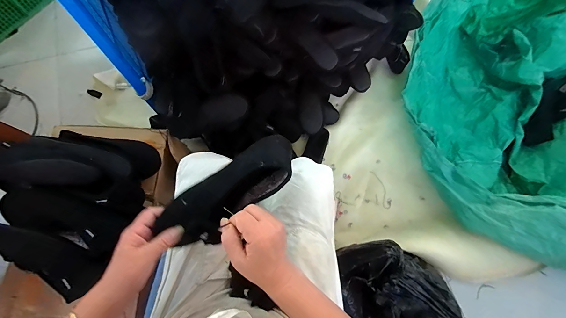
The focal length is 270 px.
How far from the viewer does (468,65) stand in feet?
3.708

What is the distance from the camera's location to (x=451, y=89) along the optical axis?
1.126m

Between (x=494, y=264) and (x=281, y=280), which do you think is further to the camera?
(x=494, y=264)

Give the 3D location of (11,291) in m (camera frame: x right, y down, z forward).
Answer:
(-0.612, 0.299, 0.608)

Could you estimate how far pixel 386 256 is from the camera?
65.0 centimetres

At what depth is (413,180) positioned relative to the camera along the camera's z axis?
102.3 centimetres

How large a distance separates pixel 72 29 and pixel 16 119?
1.415 feet

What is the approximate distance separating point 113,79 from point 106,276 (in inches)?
36.98

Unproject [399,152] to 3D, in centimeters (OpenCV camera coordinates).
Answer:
(45.5, -2.5, 105.2)

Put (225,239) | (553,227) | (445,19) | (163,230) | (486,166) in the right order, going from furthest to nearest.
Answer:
(445,19), (486,166), (553,227), (163,230), (225,239)

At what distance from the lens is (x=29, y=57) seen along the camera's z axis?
45.37 inches

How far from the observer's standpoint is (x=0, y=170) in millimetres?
513

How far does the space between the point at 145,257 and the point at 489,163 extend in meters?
1.089

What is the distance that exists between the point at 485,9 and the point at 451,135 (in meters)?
0.606

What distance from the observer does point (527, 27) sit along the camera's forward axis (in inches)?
43.12

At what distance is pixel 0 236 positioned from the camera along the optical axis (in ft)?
1.702

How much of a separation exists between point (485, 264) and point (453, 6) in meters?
0.952

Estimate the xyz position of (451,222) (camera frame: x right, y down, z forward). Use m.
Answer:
(0.572, 0.217, 0.918)

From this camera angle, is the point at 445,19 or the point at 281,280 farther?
the point at 445,19

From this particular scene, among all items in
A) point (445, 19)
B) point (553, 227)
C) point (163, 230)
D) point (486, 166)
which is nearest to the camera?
point (163, 230)

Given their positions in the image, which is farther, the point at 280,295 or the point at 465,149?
the point at 465,149

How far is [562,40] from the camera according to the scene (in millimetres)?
960

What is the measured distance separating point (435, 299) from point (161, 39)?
1.028m
